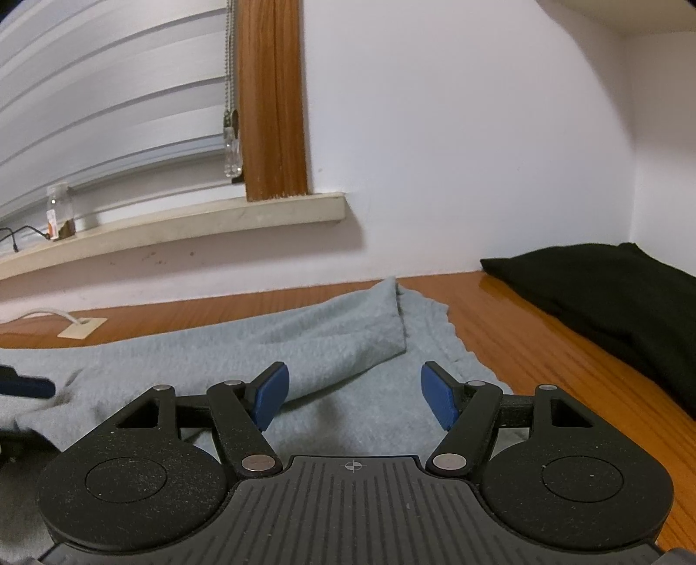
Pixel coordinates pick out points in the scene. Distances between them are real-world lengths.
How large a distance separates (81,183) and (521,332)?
1.988ft

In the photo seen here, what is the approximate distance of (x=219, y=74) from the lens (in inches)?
14.02

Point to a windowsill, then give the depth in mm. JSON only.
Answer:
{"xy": [217, 222], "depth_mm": 338}

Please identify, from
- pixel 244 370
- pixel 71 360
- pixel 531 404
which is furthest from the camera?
pixel 71 360

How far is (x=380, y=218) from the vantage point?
0.39 metres

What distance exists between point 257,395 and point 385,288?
223 millimetres

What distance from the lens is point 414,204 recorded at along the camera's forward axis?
0.39 m

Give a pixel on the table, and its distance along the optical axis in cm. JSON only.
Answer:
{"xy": [543, 348], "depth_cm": 25.1}

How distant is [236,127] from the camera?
0.37m

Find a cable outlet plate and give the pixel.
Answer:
(82, 328)

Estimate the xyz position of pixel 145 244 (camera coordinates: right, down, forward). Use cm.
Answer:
(-23.9, -6.6, 33.1)

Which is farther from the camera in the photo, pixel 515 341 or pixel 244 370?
pixel 515 341

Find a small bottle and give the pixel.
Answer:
(58,211)

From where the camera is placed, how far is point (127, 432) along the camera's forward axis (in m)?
0.06

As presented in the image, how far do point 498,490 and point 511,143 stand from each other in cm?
44.1

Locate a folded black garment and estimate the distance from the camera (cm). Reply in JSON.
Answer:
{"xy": [609, 296], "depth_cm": 27.9}

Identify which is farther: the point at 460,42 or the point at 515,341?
the point at 460,42

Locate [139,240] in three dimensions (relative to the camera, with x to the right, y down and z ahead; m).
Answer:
(-0.246, -0.071, 0.328)

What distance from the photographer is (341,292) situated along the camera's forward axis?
1.273ft

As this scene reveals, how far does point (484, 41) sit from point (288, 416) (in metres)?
0.47

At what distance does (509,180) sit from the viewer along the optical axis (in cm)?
39.0

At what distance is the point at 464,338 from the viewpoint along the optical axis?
27.8cm
